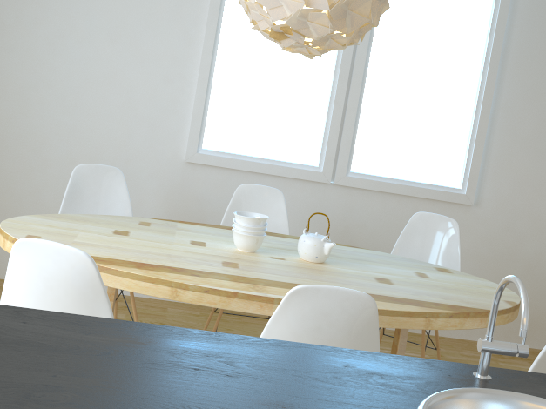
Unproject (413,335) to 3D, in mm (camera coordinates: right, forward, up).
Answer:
(914, 5091, -849)

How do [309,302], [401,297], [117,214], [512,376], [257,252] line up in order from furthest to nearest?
[117,214] > [257,252] > [401,297] > [309,302] > [512,376]

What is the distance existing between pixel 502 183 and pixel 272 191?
171 cm

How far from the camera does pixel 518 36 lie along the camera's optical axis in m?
4.89

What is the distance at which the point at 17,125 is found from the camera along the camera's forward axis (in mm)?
4714

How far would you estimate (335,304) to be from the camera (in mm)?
2241

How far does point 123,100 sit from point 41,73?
514 millimetres

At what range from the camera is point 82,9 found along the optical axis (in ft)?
15.2

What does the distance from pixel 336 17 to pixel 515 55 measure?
2.48 m

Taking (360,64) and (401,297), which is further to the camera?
(360,64)

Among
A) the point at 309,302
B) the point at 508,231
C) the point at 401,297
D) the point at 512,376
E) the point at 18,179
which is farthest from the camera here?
the point at 508,231

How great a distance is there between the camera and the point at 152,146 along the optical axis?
15.8ft

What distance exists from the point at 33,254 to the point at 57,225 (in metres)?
1.01

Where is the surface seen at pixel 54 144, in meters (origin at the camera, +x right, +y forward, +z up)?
(-1.34, 4.75, 0.37)

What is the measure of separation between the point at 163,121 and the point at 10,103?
0.92 metres

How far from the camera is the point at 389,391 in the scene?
1351 mm

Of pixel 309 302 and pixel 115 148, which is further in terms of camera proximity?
pixel 115 148

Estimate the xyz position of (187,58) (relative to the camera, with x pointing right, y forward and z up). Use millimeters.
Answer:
(-530, 4733, 904)

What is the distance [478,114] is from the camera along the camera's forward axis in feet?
16.1

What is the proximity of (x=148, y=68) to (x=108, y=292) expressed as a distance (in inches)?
76.6

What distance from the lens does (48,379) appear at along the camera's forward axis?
117 centimetres

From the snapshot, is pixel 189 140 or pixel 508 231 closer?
pixel 189 140

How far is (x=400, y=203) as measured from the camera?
500 centimetres
